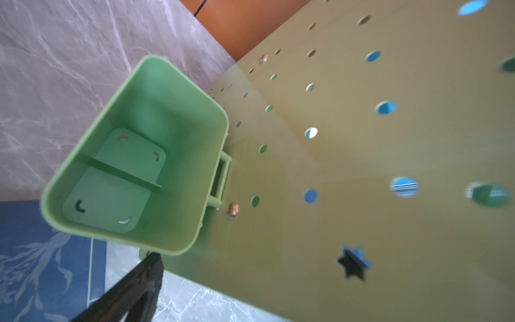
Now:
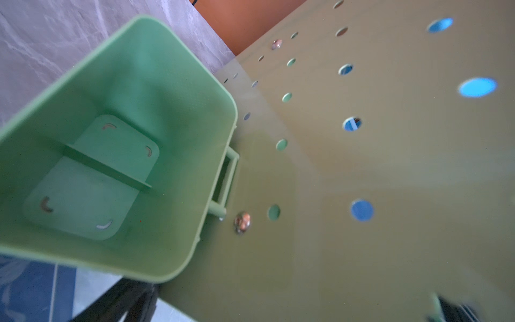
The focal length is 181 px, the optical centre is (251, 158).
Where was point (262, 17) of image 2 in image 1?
[257, 25]
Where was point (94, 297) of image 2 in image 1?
[120, 265]
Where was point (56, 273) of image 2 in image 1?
[92, 244]
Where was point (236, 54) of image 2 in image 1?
[234, 60]
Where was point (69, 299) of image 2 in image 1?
[102, 264]
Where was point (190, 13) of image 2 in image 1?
[192, 24]
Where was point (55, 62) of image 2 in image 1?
[84, 76]
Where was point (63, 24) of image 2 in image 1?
[89, 43]
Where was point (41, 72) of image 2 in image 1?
[74, 84]
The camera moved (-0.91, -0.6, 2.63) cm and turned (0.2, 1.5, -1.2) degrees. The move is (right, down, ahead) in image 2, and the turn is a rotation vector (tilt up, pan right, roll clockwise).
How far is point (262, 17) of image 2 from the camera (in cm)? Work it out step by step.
Match in image 1: (257, 25)
Lens distortion: small, but non-square pixels can throw off triangulation
Depth by eye ≈ 26.4 cm
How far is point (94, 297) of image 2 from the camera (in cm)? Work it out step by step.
Match in image 1: (120, 265)
Lens distortion: small, but non-square pixels can throw off triangulation
Depth by eye ≈ 12.4 cm
